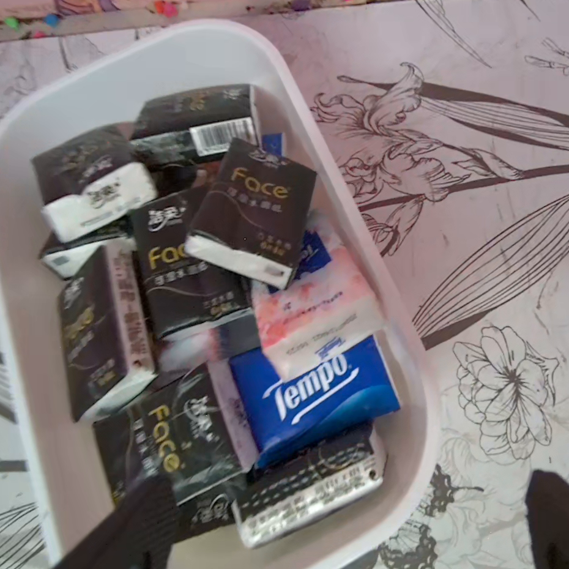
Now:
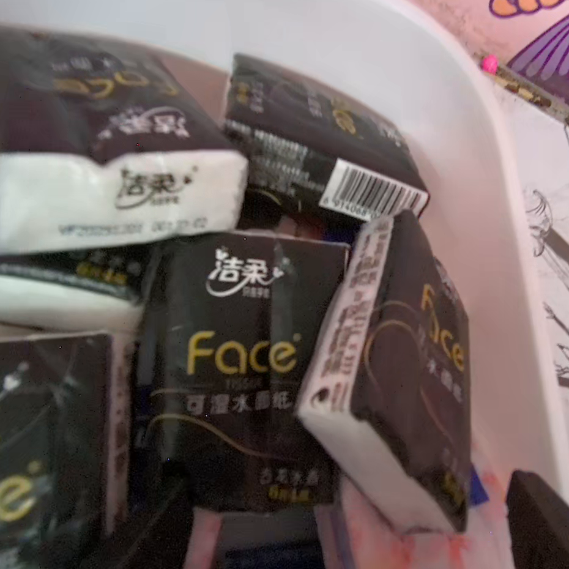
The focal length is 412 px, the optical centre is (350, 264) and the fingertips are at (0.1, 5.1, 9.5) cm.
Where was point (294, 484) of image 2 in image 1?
[221, 302]
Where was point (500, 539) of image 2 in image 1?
[337, 276]
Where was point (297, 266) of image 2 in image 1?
[188, 201]
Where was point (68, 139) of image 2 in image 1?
[68, 190]
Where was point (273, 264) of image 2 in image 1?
[179, 206]
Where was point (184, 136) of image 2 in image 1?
[109, 167]
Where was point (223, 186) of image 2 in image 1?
[136, 179]
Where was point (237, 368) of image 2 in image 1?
[173, 258]
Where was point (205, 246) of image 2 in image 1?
[144, 211]
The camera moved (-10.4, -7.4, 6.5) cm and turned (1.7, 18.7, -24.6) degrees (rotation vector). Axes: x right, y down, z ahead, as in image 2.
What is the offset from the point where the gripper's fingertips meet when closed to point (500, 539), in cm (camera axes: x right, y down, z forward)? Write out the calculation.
Match in image 1: (337, 276)
Lens distortion: small
Corrected for the turn = (337, 276) rotated by (-1.7, -18.7, 24.6) degrees = (193, 252)
Shift in x = 193 - 500 = -307 px
Pixels from centre = 193 - 350 = -157 px
Depth = (focal length * move right - pixels from centre * move ahead) / shift = (412 * (-10.4) - (-157) * 6.5) / (-307) = (-4284.8 - (-1020.5)) / (-307) = -3264.3 / (-307) = 10.6 cm
Right of the camera ≈ 3.9 cm
Down from the camera ≈ 6.6 cm
Offset = (right, down, depth) - fingertips = (3.9, 6.6, 10.6) - (0.1, 5.1, 9.5) = (3.8, 1.5, 1.1) cm
Would the fingertips close on that exact spot? no
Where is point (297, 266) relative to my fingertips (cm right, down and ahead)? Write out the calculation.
Match in image 1: (188, 201)
Lens distortion: small
Corrected for the turn = (188, 201) rotated by (-1.7, -18.7, 24.6) degrees = (60, 97)
Shift in x = 60 - 297 = -237 px
Pixels from centre = 60 - 350 = -290 px
Depth = (focal length * move right - pixels from centre * move ahead) / shift = (412 * (-10.4) - (-290) * 6.5) / (-237) = (-4284.8 - (-1885)) / (-237) = -2399.8 / (-237) = 10.1 cm
Right of the camera = (x - centre x) * depth / focal length = (297 - 350) * 10.1 / 412 = -1.3 cm
Down from the camera = (y - centre y) * depth / focal length = (266 - 264) * 10.1 / 412 = 0.0 cm
Offset = (right, down, depth) - fingertips = (-1.3, 0.0, 10.1) - (0.1, 5.1, 9.5) = (-1.4, -5.1, 0.6) cm
Would the fingertips close on that exact spot? no
